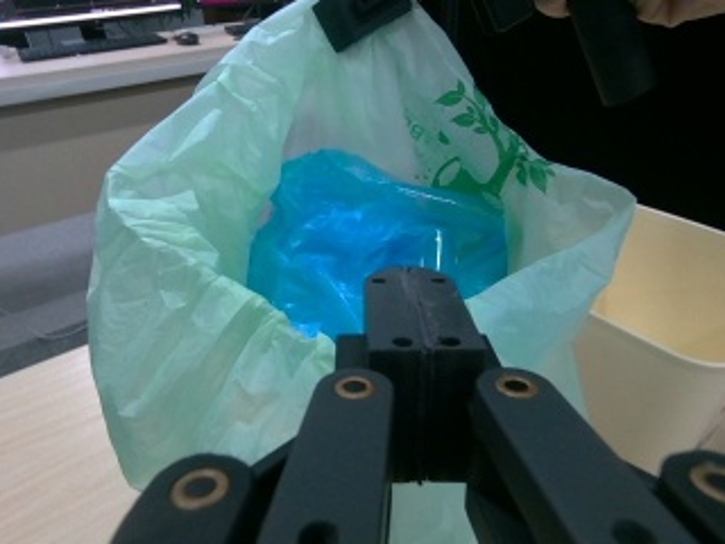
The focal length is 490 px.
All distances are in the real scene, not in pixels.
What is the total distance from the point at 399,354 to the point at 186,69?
1.66 m

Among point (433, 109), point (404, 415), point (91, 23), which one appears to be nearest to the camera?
point (404, 415)

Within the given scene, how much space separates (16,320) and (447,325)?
193.1 centimetres

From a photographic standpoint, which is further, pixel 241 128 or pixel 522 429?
pixel 241 128

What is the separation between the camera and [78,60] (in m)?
1.50

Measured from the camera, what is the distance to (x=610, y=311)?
44.6cm

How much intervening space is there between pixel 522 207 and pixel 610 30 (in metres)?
0.09

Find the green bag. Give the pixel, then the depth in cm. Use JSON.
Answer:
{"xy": [180, 329], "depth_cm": 14.1}

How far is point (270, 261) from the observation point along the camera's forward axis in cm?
20.6

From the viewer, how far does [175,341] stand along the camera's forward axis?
142 mm

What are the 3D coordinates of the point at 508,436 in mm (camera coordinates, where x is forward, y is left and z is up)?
(61, -18, -21)

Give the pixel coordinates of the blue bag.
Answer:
[372,232]

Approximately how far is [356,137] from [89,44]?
1.86 metres

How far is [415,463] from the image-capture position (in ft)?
0.28

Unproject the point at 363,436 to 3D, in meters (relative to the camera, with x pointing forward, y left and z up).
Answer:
(0.061, 0.000, -0.020)

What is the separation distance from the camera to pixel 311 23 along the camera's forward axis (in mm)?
222

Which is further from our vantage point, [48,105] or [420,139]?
[48,105]

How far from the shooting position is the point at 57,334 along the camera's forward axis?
155.3 cm

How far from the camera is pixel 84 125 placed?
4.771 feet
